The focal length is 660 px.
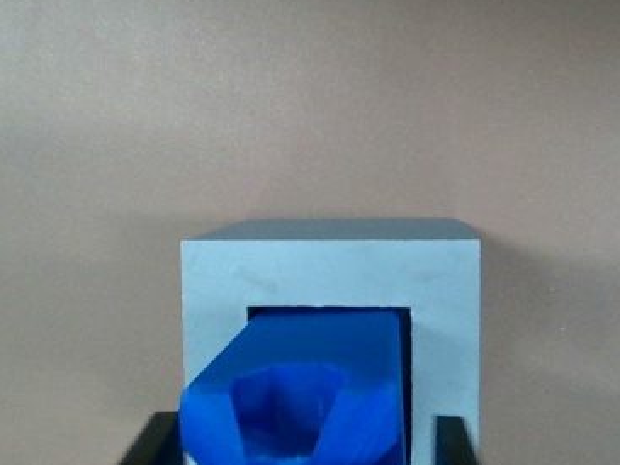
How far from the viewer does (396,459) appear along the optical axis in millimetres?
135

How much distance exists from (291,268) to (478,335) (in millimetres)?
59

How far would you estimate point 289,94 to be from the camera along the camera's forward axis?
0.272 m

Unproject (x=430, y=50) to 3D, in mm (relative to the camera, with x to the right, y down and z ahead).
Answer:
(50, -75, 264)

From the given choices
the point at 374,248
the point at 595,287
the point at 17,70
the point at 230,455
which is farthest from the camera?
the point at 17,70

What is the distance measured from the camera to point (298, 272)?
0.196 m

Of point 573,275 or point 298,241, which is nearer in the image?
point 298,241

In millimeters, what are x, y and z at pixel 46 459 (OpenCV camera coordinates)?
(-114, 99, 298)

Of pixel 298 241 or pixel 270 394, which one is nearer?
pixel 270 394

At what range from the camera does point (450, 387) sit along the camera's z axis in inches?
7.64

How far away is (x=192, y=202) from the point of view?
0.281m

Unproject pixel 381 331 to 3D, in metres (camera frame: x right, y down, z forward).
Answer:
(0.019, 0.026, 0.172)

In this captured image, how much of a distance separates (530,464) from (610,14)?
0.623 ft

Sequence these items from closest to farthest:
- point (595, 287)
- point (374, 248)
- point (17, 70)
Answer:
point (374, 248) < point (595, 287) < point (17, 70)

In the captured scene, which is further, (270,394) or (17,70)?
(17,70)

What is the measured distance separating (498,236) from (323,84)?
0.096 meters

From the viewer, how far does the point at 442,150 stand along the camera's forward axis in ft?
0.874

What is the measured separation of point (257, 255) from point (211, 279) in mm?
16

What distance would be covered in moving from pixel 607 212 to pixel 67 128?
230 mm

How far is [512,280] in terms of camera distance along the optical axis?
0.267 metres

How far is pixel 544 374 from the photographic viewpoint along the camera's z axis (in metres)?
0.269

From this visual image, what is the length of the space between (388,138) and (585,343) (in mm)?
118

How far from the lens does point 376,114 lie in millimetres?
269
